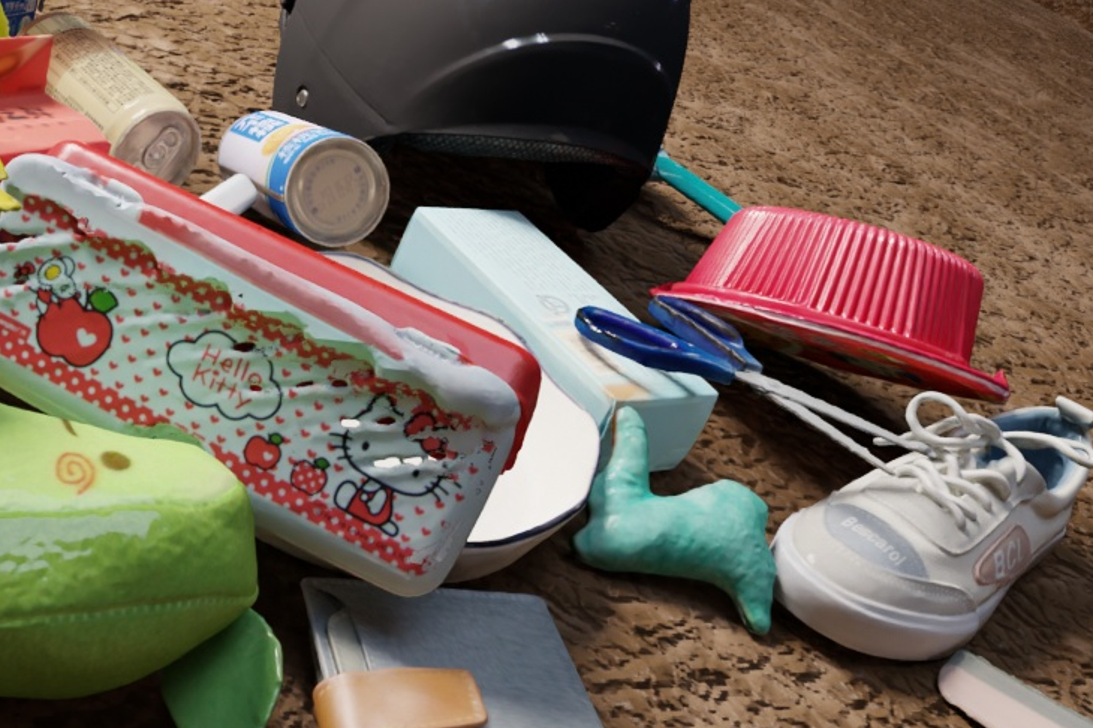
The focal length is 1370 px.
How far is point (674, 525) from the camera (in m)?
0.578
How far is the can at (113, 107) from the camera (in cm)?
73.9
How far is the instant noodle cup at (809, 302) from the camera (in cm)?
74.5
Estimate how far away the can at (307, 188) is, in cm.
70.8
